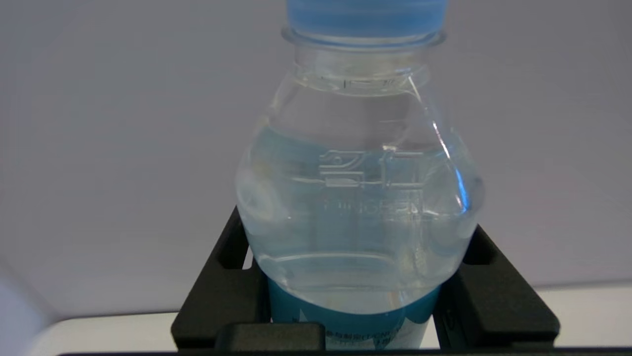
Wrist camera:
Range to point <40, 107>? 246 mm.
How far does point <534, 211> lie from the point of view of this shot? 314 mm.
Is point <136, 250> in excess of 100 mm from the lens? Yes.
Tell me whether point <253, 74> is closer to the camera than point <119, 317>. Yes.
